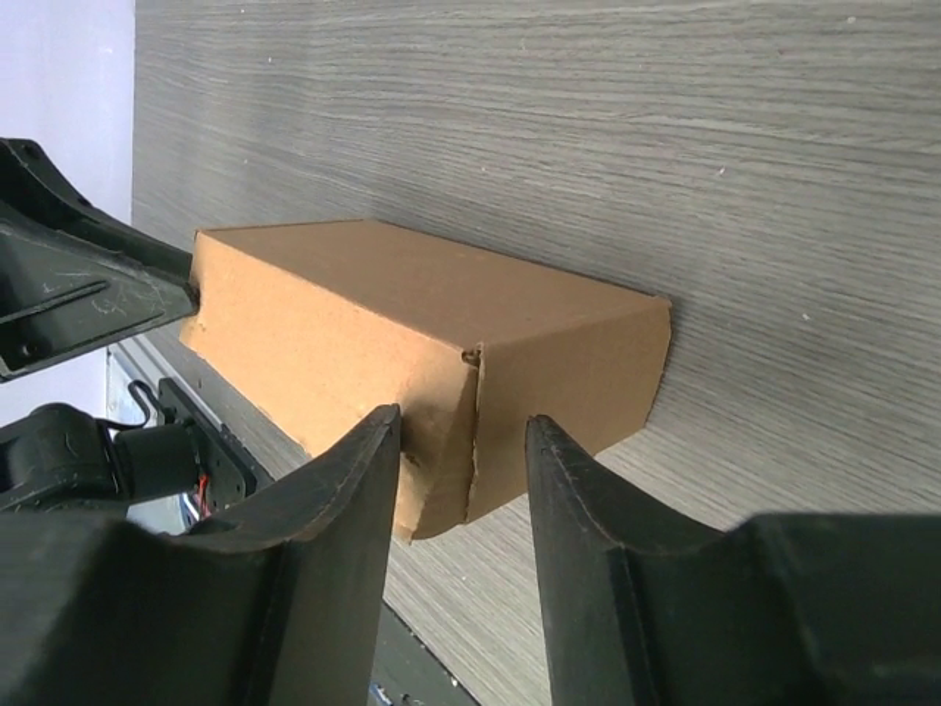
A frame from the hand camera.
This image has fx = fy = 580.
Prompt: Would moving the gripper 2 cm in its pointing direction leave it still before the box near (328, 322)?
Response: Yes.

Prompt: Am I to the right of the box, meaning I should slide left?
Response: Yes.

